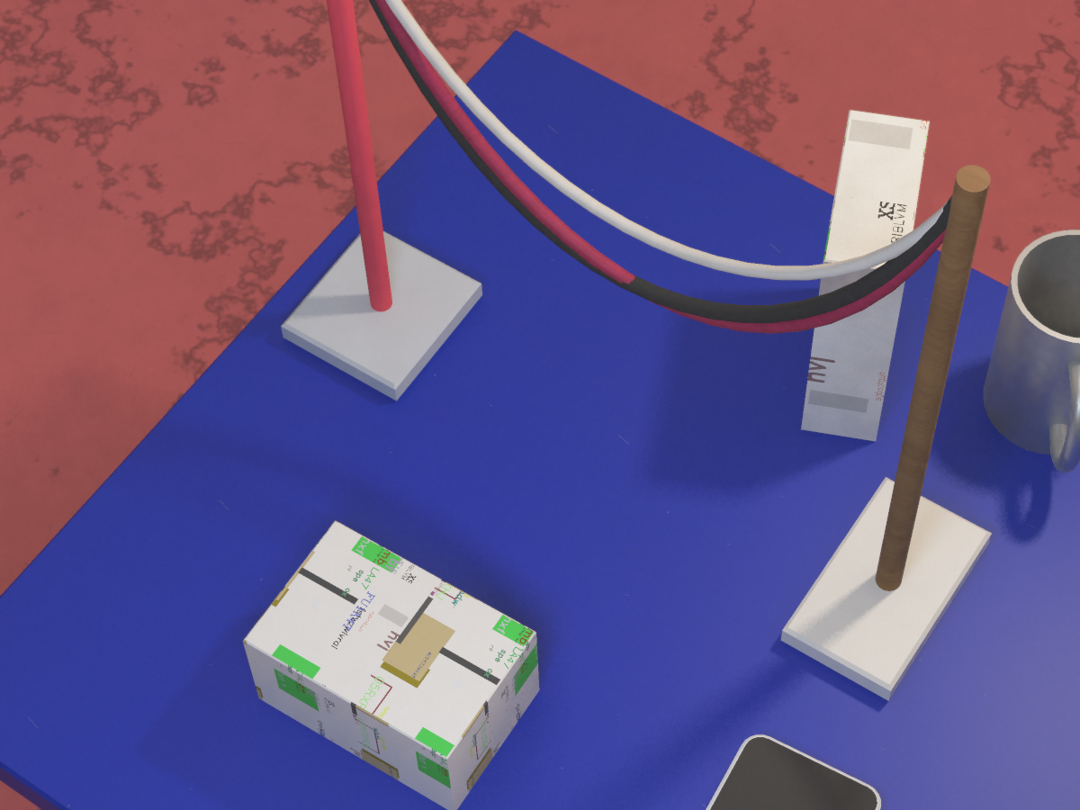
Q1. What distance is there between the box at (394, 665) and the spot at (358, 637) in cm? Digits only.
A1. 2.3

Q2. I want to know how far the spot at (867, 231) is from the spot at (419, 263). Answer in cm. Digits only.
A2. 28.0

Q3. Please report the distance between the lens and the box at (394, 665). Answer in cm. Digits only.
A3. 114.2

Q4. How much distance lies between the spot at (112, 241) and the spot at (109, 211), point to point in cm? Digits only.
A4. 3.4

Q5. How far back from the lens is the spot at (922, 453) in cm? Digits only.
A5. 110.0

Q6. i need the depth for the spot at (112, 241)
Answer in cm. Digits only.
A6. 210.6

